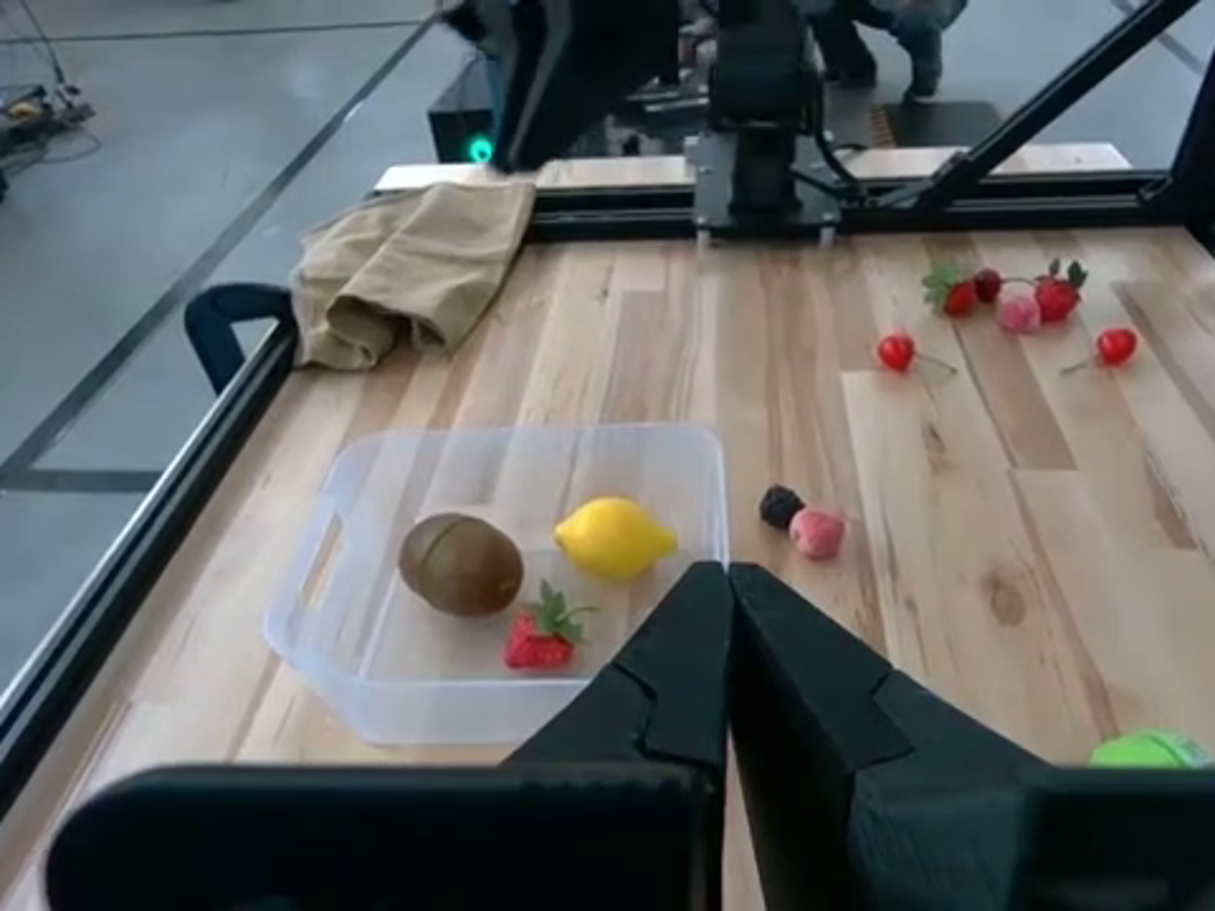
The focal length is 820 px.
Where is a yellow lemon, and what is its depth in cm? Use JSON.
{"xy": [616, 540], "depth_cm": 42.4}
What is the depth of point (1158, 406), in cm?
53.2
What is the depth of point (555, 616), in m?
0.428
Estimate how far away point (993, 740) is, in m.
0.062
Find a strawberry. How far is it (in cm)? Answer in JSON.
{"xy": [548, 631], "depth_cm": 41.8}
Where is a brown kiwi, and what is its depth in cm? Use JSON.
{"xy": [459, 552], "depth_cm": 40.6}
